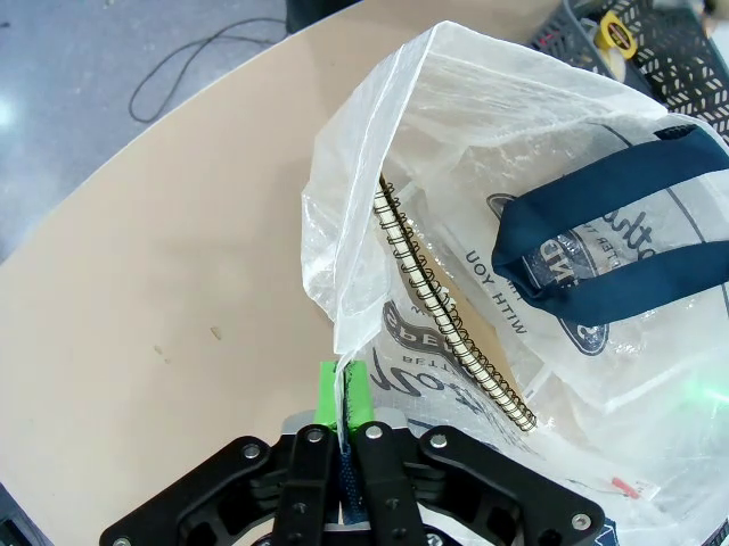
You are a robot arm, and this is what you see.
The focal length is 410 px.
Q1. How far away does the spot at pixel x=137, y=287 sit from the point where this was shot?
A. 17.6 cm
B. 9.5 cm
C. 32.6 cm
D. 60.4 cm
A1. C. 32.6 cm

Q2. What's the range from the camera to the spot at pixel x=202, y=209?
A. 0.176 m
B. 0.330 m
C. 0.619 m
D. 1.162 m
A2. B. 0.330 m

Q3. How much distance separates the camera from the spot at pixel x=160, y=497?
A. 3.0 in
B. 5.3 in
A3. A. 3.0 in

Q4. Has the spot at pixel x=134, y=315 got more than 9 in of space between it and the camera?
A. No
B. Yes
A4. B. Yes

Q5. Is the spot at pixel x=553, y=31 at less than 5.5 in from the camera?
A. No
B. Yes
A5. A. No

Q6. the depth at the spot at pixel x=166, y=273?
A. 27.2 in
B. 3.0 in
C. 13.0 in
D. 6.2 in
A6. C. 13.0 in

